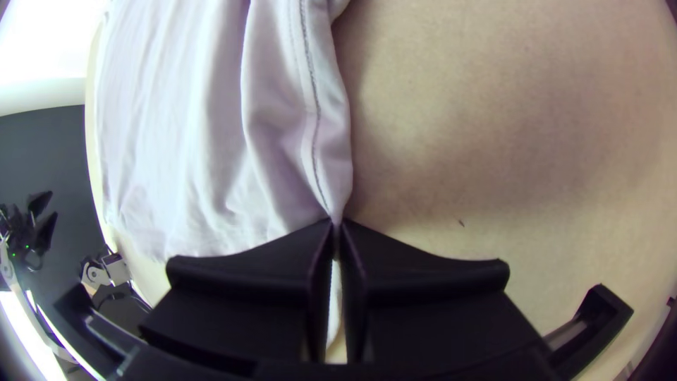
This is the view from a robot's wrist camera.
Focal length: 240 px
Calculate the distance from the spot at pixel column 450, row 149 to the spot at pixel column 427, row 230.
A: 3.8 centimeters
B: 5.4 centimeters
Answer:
A: 3.8 centimeters
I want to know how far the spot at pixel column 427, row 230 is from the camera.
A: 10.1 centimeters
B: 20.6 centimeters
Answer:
A: 10.1 centimeters
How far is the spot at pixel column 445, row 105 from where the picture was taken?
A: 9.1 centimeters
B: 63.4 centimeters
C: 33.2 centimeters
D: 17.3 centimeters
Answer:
A: 9.1 centimeters
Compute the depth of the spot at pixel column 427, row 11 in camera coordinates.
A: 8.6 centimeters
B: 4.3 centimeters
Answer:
A: 8.6 centimeters
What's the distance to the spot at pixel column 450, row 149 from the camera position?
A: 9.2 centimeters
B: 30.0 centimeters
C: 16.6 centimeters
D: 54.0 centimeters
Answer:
A: 9.2 centimeters
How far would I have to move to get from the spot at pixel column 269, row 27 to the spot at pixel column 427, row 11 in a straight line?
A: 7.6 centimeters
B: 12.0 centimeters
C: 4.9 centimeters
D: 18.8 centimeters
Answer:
A: 7.6 centimeters
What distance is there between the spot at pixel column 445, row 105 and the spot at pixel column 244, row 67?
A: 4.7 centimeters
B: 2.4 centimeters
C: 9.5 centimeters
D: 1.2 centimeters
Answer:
C: 9.5 centimeters
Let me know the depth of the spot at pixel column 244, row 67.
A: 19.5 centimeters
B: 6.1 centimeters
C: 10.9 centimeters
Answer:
C: 10.9 centimeters
